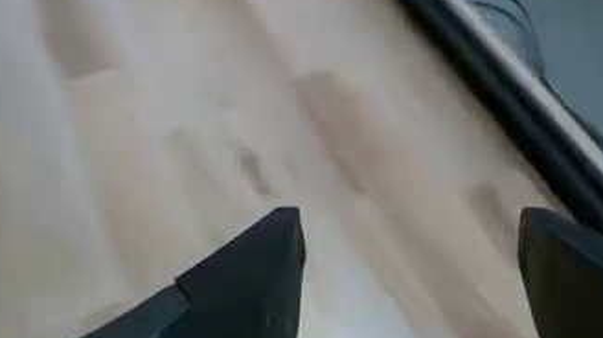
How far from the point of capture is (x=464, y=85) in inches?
14.87

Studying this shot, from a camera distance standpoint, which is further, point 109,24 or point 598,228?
point 109,24

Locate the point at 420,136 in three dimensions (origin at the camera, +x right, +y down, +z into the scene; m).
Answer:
(0.072, -0.020, 0.355)

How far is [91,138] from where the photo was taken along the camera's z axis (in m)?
0.352

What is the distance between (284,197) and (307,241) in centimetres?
3.0

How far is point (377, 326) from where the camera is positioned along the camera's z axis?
0.294 meters

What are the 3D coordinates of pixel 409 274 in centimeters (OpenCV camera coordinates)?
(5.6, 5.4, 30.8)

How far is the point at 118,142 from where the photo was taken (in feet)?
1.153

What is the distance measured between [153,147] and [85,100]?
56 millimetres

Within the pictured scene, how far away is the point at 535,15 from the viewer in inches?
64.00

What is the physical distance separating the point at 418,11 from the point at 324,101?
3.87 inches

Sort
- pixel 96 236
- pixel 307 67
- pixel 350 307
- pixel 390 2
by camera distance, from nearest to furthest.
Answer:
pixel 350 307, pixel 96 236, pixel 307 67, pixel 390 2

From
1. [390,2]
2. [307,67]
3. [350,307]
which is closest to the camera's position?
[350,307]

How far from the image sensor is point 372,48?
39.5 centimetres

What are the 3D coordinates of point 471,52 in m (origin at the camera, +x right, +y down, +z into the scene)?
(0.111, -0.076, 0.375)

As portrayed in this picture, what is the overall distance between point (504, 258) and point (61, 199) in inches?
9.32

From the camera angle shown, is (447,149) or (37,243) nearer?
(37,243)

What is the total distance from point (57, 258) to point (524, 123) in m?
0.264

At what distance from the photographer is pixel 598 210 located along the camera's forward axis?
1.017 ft

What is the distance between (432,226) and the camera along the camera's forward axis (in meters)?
0.323

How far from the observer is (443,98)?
37.2 cm

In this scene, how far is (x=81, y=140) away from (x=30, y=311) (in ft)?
0.324

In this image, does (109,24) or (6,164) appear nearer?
(6,164)
